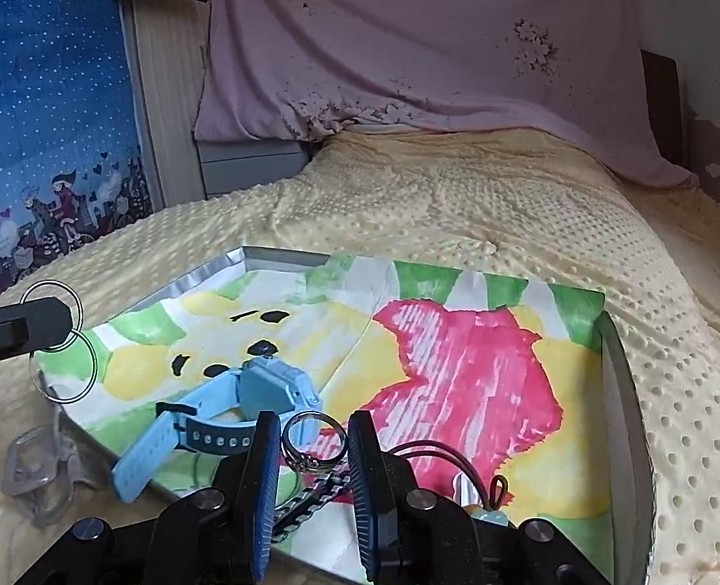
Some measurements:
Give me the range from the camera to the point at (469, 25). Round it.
About 123 centimeters.
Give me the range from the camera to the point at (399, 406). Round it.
About 23 centimeters.
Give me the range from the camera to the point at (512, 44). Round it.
About 121 centimeters.
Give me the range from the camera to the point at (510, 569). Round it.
About 6 centimeters.
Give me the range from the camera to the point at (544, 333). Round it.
About 28 centimeters.
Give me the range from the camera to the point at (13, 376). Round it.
About 23 centimeters.
